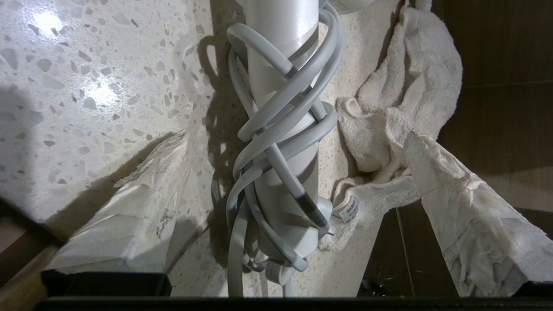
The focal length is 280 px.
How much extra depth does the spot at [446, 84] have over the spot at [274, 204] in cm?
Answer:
19.7 centimetres
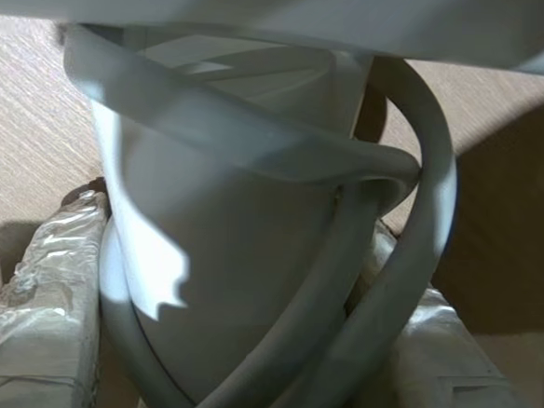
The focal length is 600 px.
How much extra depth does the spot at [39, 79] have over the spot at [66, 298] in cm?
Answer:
2.7 centimetres
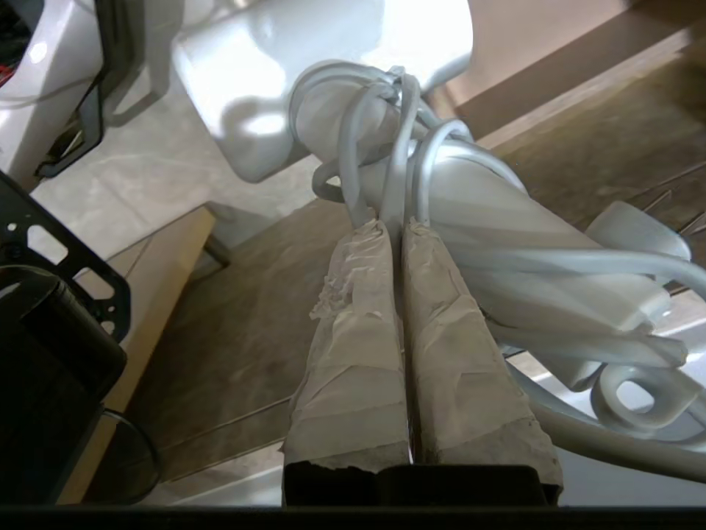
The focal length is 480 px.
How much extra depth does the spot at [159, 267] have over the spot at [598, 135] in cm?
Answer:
25.2 centimetres
